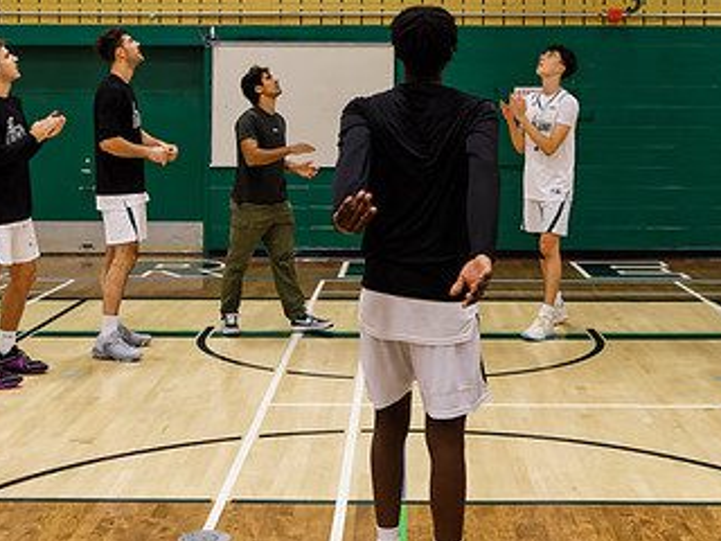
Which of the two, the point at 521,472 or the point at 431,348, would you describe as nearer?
the point at 431,348

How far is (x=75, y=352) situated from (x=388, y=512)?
183 inches

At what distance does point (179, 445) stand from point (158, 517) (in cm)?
103

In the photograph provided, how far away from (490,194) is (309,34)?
9.63 m

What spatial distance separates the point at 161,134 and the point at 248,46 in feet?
4.57

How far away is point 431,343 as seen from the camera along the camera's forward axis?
3515 millimetres

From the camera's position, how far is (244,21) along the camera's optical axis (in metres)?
12.7

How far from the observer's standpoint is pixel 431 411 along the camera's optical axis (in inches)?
140

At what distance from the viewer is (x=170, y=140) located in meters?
13.0

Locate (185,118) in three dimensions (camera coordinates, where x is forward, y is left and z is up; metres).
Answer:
(12.98, 1.95, 1.72)

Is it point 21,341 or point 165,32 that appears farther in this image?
point 165,32

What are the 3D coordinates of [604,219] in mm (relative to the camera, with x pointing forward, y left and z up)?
(12697, -2753, 571)

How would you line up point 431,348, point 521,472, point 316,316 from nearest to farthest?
1. point 431,348
2. point 521,472
3. point 316,316

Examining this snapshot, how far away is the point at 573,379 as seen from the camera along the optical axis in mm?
6923

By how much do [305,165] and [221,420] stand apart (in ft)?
7.88

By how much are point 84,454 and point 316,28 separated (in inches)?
315

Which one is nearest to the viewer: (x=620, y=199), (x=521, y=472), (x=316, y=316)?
(x=521, y=472)

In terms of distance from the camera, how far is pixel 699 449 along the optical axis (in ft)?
17.8

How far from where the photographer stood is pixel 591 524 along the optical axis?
4445mm

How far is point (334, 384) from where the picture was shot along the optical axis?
6.84m

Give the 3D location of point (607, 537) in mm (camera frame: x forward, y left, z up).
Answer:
(4303, -926, -993)

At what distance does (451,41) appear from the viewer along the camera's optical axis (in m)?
3.53
